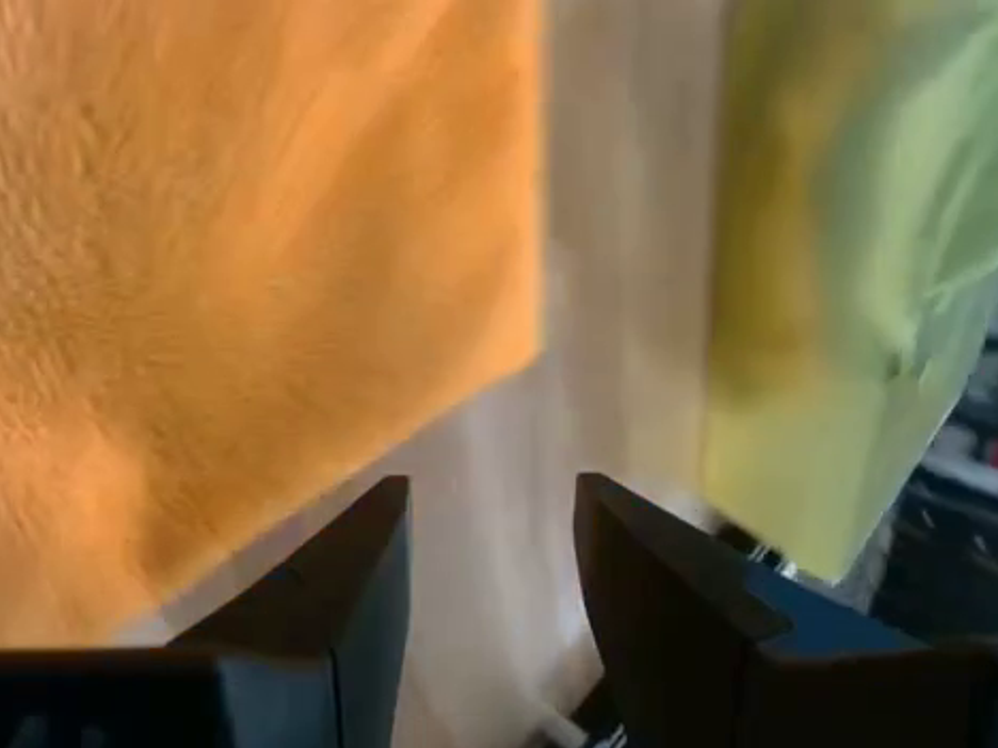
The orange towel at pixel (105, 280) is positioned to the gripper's left.
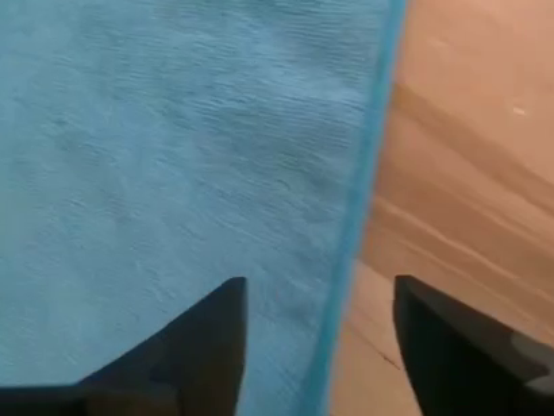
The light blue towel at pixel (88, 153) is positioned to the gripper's left.
